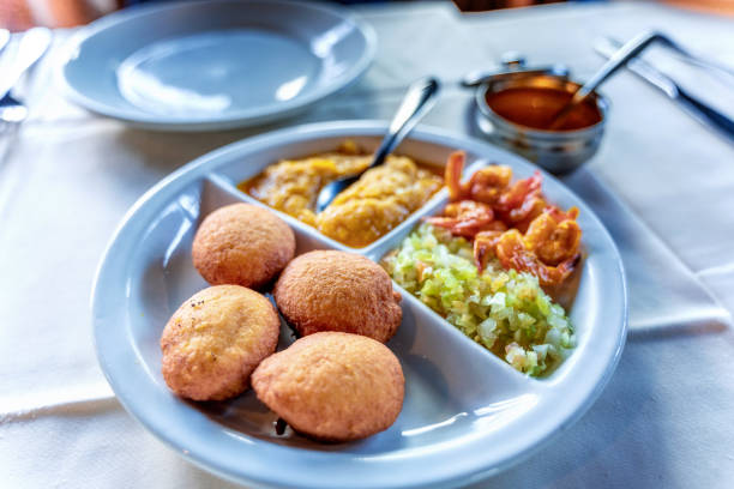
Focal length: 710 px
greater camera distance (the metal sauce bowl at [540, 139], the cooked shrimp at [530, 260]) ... The metal sauce bowl.
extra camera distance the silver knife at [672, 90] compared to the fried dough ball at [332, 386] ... 25 cm.
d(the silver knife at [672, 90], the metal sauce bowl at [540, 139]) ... 17 cm.
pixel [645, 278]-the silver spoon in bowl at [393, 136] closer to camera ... Pixel [645, 278].
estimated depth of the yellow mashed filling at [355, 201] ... 43 cm.
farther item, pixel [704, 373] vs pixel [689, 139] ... Pixel [689, 139].
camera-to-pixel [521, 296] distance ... 36 cm.
